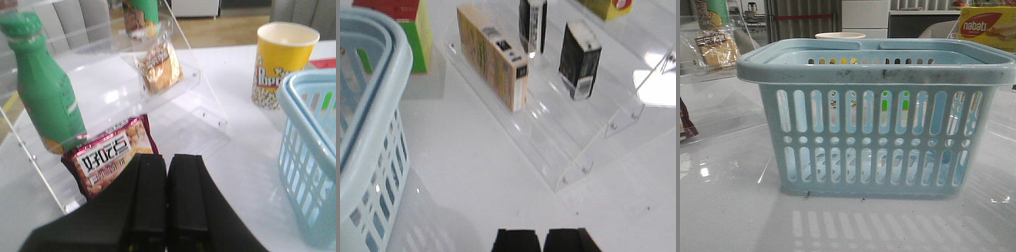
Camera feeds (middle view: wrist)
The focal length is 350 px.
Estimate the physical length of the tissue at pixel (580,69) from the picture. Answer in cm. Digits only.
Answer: 8
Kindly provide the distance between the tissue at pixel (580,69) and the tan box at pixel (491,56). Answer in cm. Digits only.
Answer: 14
